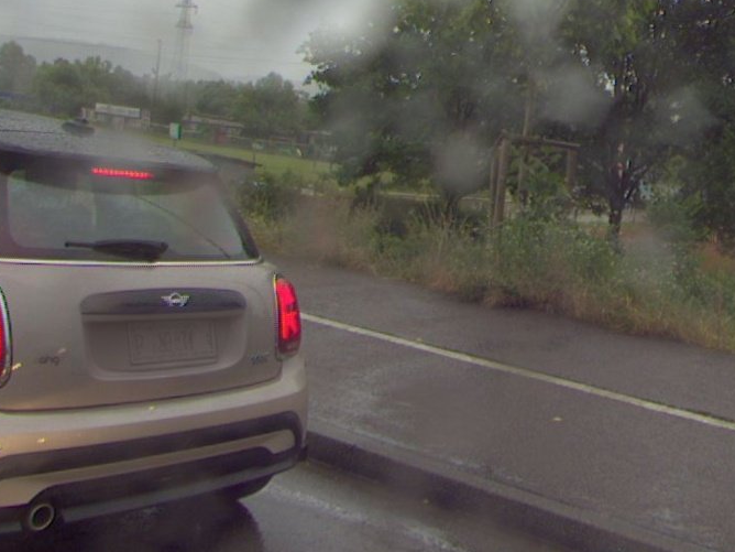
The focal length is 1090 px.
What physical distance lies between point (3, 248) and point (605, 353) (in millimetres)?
5165

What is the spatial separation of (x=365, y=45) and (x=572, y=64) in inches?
411

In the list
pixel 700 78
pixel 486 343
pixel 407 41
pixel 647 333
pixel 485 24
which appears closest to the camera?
pixel 486 343

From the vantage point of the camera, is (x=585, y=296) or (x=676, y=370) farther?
(x=585, y=296)

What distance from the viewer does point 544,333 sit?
8511 millimetres

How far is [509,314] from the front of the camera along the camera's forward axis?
930 centimetres

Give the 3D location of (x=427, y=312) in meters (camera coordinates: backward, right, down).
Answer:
(-9.03, 0.51, 0.29)

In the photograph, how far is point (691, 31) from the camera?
3724 centimetres

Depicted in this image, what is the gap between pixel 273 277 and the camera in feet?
13.5

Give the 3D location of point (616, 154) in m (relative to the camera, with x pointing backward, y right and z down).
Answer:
(-41.56, 9.76, -4.52)

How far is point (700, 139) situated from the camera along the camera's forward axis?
4513cm

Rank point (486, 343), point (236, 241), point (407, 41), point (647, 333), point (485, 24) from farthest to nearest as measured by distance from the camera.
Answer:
point (407, 41)
point (485, 24)
point (647, 333)
point (486, 343)
point (236, 241)

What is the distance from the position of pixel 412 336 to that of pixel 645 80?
3177 cm

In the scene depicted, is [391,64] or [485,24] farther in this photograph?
[391,64]

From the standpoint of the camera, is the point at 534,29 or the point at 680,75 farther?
the point at 680,75

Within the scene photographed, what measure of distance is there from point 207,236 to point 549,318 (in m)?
5.25

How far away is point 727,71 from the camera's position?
37339mm

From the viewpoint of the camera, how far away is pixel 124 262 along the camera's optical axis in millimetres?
3831

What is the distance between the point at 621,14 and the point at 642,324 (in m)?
3.33

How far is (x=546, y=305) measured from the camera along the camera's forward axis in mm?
9580

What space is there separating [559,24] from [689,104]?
27764mm

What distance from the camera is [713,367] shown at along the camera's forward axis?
7745 mm

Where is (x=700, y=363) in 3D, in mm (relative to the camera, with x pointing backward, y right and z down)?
(-7835, 2460, 637)
